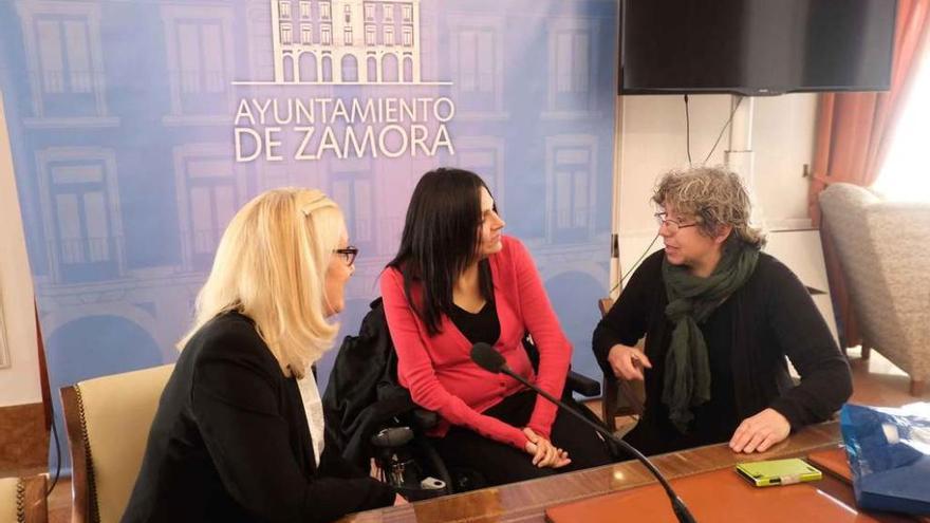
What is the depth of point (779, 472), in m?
1.20
